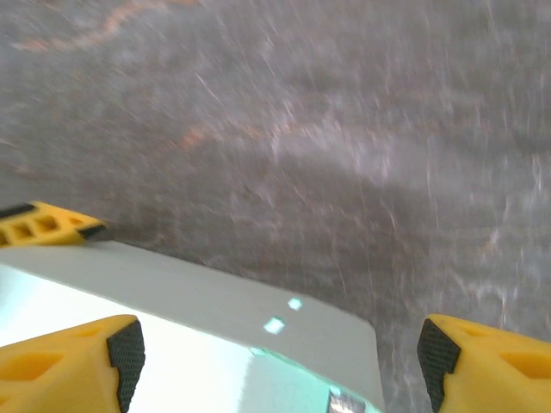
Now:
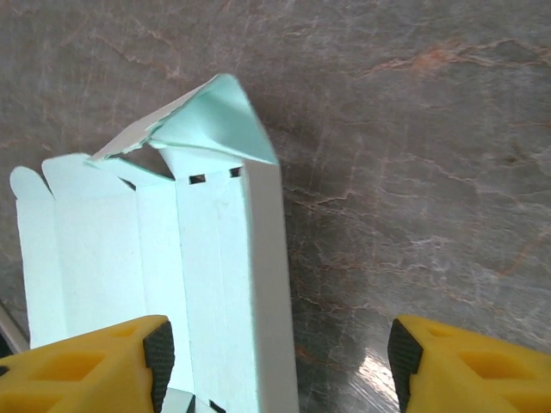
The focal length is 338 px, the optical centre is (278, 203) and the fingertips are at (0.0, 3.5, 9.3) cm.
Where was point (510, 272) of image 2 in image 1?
[262, 269]
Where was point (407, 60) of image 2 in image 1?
[177, 142]
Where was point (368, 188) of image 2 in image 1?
[171, 231]
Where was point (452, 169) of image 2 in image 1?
[216, 209]
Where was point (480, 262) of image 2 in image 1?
[245, 266]
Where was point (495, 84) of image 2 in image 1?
[227, 151]
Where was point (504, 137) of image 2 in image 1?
[238, 182]
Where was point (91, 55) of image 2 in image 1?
out of view
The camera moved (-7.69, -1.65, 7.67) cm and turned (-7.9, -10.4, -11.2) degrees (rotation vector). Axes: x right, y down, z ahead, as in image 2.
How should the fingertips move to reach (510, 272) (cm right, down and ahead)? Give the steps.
Match in image 1: (262, 269)
Lens distortion: small
Without the rotation = (262, 269) rotated by (7.9, 10.4, 11.2) degrees = (315, 224)
Disparity in x = 315 − 510 = -195 px
Pixels from centre = 315 − 278 = 37 px
Depth = (focal length × move right − pixels from centre × move ahead) ÷ disparity = (338 × (-7.69) − 37 × 7.67) ÷ (-195) = (-2599.22 − 283.79) ÷ (-195) = -2883.01 ÷ (-195) = 14.8 cm
Right of the camera = (x − centre x) × depth ÷ focal length = (510 − 278) × 14.8 ÷ 338 = 10.2 cm
Down from the camera = (y − centre y) × depth ÷ focal length = (272 − 203) × 14.8 ÷ 338 = 3.0 cm
Offset = (right, down, depth) − fingertips = (10.2, 3.0, 14.8) − (0.0, 3.5, 9.3) = (10.2, -0.5, 5.5) cm
Between the fingers? no
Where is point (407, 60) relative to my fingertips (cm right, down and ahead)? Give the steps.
Match in image 1: (177, 142)
Lens distortion: small
Without the rotation = (177, 142) rotated by (7.9, 10.4, 11.2) degrees = (256, 83)
Disparity in x = 256 − 407 = -151 px
Pixels from centre = 256 − 278 = -22 px
Depth = (focal length × move right − pixels from centre × move ahead) ÷ disparity = (338 × (-7.69) − (-22) × 7.67) ÷ (-151) = (-2599.22 − (-168.74)) ÷ (-151) = -2430.48 ÷ (-151) = 16.1 cm
Right of the camera = (x − centre x) × depth ÷ focal length = (407 − 278) × 16.1 ÷ 338 = 6.1 cm
Down from the camera = (y − centre y) × depth ÷ focal length = (60 − 203) × 16.1 ÷ 338 = -6.8 cm
Offset = (right, down, depth) − fingertips = (6.1, -6.8, 16.1) − (0.0, 3.5, 9.3) = (6.1, -10.3, 6.8) cm
Between the fingers? no
